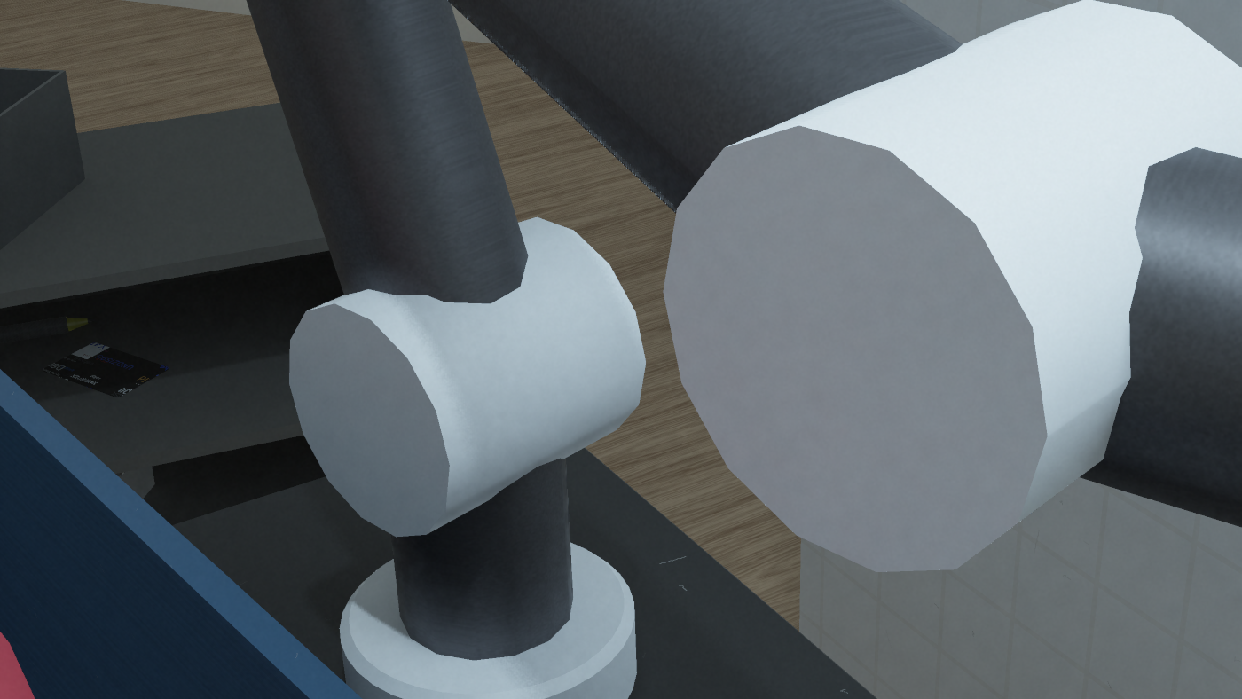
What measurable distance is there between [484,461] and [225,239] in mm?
707

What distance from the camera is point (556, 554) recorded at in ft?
2.221

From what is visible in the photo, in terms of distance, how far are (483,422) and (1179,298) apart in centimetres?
32.7

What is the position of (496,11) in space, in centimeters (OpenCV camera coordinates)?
(-3.0, -8.2, 44.1)

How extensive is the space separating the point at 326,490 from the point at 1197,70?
1.873ft

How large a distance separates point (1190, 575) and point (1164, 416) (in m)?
0.498

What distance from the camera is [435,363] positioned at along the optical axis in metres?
0.600

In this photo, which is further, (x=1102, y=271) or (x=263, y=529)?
(x=263, y=529)

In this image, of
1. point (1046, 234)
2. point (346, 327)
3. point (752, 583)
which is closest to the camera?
point (1046, 234)

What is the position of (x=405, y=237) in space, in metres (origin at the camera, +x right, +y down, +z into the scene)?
(-0.073, -0.038, 0.613)

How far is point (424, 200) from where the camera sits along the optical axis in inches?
24.07

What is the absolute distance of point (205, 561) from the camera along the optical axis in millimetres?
501

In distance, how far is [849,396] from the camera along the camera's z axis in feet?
1.097

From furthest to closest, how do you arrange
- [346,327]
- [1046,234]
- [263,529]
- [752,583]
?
1. [752,583]
2. [263,529]
3. [346,327]
4. [1046,234]

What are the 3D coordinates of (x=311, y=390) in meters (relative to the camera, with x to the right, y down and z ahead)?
(-0.110, 0.015, 0.647)

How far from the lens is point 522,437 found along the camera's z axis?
0.625 m

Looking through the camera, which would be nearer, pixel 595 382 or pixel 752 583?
pixel 595 382

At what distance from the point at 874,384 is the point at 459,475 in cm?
29.9

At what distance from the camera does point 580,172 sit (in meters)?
3.273

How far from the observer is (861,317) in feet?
1.066

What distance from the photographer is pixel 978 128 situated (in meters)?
0.319

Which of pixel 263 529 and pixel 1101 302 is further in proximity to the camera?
pixel 263 529

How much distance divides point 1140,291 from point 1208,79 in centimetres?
5.9
